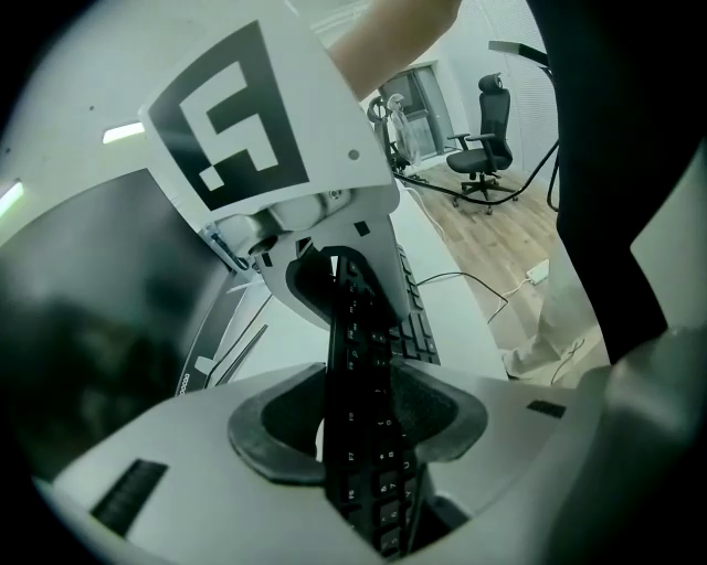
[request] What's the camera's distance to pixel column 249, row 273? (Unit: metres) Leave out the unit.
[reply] 0.440
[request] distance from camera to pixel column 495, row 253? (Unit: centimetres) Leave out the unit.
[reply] 99.1
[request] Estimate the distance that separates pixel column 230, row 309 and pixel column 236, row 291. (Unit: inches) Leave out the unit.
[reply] 2.4
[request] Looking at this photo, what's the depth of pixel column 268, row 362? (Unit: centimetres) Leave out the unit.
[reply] 27.9
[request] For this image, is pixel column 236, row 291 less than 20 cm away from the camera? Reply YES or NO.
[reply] NO
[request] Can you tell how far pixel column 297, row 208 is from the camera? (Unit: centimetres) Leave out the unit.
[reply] 7.2
